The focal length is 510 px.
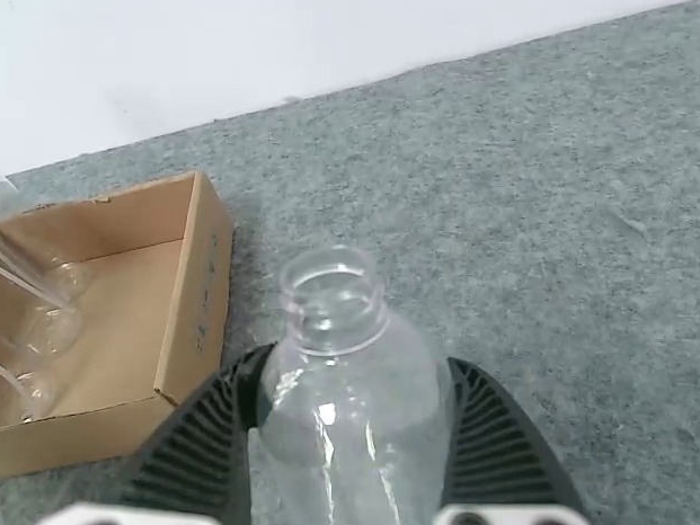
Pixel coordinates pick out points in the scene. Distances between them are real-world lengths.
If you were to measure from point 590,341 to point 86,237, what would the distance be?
0.319 m

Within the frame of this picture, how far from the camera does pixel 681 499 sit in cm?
19.8

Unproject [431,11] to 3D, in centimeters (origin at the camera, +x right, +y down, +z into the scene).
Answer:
(6.3, -19.4, 39.3)

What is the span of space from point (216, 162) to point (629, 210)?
0.963 feet

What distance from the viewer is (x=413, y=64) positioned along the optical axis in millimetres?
422

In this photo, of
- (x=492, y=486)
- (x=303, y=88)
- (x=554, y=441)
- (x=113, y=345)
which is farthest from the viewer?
(x=303, y=88)

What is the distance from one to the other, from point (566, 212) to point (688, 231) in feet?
0.200

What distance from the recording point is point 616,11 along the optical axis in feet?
1.318

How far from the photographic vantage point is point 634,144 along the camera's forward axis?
31.3cm

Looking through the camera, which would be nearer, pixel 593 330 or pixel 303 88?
pixel 593 330

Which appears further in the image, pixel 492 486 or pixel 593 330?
pixel 593 330

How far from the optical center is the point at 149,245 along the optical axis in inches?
14.22

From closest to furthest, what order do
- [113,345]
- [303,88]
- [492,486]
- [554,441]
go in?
[492,486]
[554,441]
[113,345]
[303,88]

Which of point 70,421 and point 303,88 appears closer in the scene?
point 70,421

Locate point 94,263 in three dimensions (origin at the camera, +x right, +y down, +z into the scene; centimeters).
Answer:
(-18.1, 0.0, 36.4)

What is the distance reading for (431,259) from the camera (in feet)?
0.973

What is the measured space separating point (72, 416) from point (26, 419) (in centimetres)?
10.0

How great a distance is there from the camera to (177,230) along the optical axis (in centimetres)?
35.1

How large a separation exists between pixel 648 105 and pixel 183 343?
32.3 cm

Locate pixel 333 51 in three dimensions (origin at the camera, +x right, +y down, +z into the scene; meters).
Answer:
(-0.014, -0.170, 0.410)

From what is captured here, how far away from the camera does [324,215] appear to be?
0.340 meters

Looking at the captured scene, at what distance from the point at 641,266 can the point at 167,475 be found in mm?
252

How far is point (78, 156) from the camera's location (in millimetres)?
459
